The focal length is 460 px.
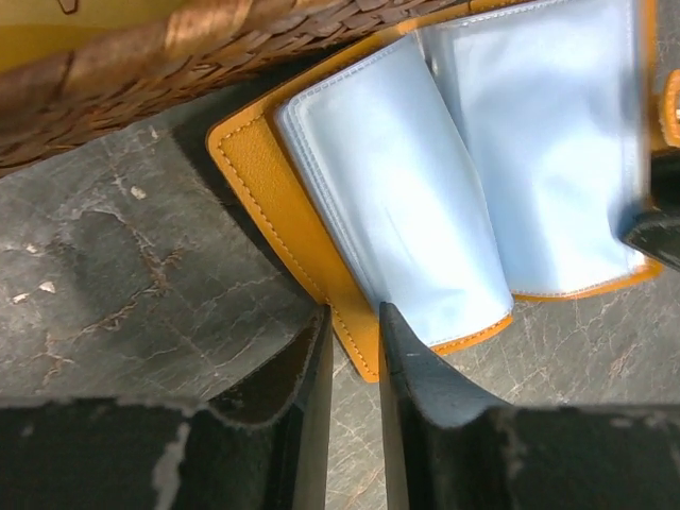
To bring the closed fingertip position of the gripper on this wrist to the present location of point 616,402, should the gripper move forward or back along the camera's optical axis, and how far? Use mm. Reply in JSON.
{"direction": "forward", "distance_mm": 104}

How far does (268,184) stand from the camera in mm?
129

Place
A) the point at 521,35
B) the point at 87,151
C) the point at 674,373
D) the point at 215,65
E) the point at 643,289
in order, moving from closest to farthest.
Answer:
the point at 215,65 < the point at 87,151 < the point at 521,35 < the point at 643,289 < the point at 674,373

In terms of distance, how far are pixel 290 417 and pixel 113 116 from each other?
64mm

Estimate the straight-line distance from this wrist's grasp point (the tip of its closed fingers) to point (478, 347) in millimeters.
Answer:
71

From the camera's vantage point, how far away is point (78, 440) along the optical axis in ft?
0.11

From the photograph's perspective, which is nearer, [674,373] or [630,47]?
[630,47]

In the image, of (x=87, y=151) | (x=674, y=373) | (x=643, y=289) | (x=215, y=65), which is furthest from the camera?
(x=674, y=373)

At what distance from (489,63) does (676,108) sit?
65 millimetres

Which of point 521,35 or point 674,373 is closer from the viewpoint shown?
point 521,35

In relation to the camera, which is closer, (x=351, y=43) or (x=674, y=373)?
(x=351, y=43)

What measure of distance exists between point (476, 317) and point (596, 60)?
3.44 inches

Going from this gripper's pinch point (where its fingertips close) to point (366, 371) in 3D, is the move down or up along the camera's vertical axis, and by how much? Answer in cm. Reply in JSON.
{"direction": "down", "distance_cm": 2.2}

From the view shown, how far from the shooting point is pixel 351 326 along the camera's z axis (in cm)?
15.1

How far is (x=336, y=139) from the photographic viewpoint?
123 millimetres

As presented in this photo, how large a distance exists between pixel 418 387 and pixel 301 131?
7.3cm

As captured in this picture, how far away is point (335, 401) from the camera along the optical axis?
0.16m

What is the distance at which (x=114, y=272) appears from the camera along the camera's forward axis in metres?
0.12

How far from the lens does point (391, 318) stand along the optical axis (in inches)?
4.89

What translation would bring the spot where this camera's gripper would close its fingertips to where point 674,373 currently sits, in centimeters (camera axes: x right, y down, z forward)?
(20.7, 5.6, 13.0)

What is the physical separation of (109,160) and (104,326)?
4.3 centimetres

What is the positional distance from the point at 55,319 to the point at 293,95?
8.3 cm

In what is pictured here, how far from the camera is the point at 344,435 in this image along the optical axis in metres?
0.17

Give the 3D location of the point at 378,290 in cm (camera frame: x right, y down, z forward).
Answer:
(1.2, 1.1, 14.2)

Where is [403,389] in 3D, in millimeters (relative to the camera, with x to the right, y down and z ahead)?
(11, 24, 80)

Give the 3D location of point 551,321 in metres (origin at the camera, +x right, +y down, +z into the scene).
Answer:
(0.100, 0.031, 0.211)

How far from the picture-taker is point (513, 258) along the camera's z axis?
0.519 ft
